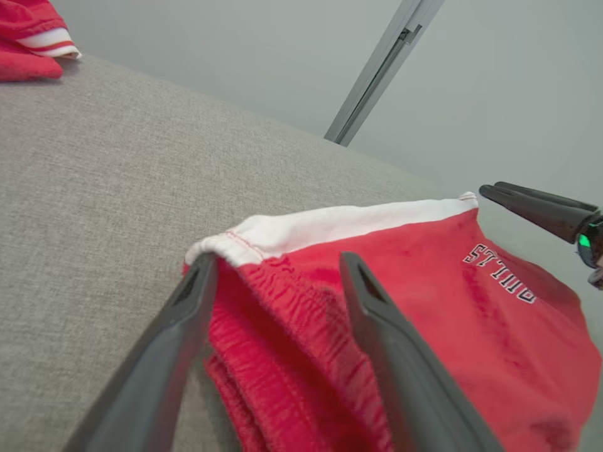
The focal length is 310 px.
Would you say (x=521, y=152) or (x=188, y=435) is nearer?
(x=188, y=435)

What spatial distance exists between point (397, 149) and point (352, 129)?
0.129 m

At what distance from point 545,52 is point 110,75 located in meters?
0.765

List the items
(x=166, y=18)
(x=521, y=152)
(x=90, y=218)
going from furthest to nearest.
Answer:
(x=521, y=152), (x=166, y=18), (x=90, y=218)

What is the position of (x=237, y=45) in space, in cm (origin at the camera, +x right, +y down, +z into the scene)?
(-11.2, -31.5, 54.3)

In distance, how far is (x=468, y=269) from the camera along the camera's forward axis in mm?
241

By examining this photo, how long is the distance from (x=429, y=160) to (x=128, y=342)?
2.586 ft

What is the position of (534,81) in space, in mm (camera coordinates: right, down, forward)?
(484, -301, 660)

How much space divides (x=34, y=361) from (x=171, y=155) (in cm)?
14.1

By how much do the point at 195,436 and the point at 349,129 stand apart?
67.5 centimetres

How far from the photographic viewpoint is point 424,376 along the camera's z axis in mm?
63

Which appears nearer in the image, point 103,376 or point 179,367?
point 179,367

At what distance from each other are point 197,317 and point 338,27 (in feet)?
1.973

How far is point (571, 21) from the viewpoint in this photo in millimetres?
581

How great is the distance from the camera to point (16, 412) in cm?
8.3

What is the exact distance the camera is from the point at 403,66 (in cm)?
61.5

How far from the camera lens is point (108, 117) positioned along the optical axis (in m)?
0.202

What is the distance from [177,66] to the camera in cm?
55.1

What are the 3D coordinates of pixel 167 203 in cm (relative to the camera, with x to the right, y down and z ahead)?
(-7.4, -1.2, 16.7)

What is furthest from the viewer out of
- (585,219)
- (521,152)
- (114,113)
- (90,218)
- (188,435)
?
(521,152)

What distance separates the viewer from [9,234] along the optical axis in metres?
0.117

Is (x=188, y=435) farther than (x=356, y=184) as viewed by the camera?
No

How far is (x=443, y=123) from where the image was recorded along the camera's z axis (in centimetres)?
71.0
